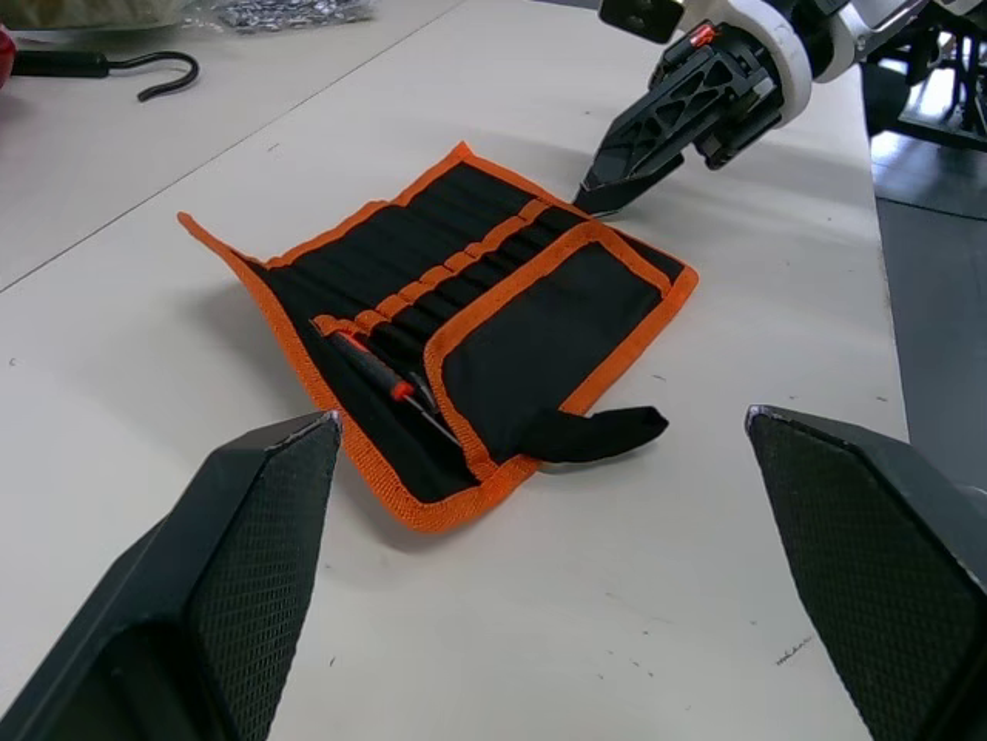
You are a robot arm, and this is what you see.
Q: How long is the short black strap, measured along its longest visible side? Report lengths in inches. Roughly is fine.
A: 2 inches
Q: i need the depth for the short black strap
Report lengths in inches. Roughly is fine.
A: 9 inches
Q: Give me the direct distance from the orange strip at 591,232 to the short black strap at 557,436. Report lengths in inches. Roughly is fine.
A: 5 inches
